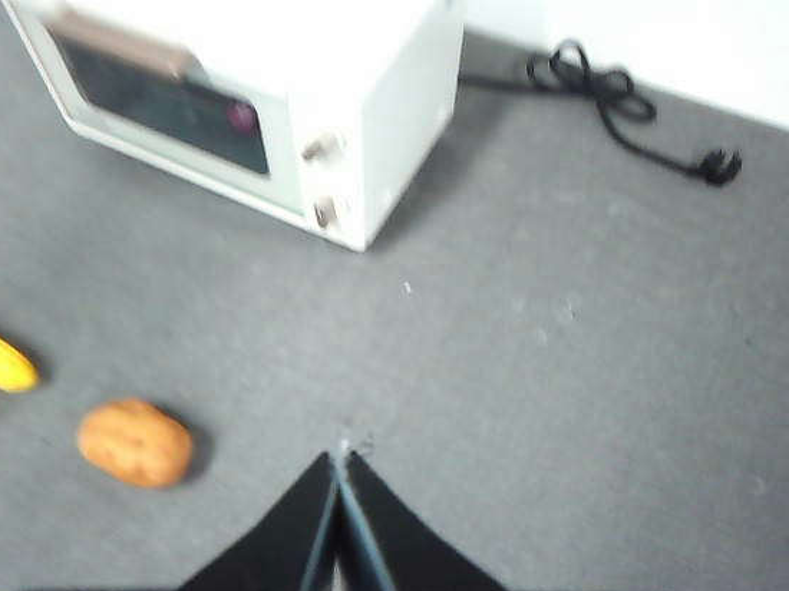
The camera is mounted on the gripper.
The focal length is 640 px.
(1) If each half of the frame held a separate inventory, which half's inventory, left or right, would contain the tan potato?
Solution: left
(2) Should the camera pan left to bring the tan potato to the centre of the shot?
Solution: yes
